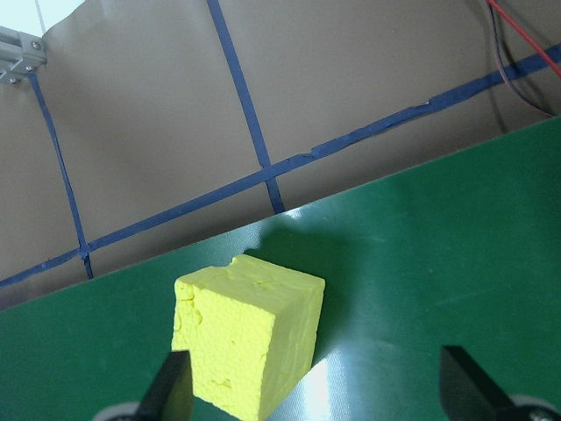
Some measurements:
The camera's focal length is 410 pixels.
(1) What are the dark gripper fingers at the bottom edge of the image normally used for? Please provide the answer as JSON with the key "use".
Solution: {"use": "grasping and holding objects"}
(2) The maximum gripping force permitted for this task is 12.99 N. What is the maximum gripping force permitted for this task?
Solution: The maximum permitted gripping force is 12.99 N.
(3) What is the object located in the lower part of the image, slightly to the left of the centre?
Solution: A yellow block
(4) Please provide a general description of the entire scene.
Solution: A yellow, slightly worn block rests on a green surface, with dark gripper tips visible along the bottom edge. Beyond the green surface is a greyish-beige area crossed by blue lines. A metallic fitting is partly visible at the upper left, and thin red and dark cables appear at the upper right.
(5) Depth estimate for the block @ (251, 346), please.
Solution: Measured from the camera, the block @ (251, 346) is 0.203 m away.
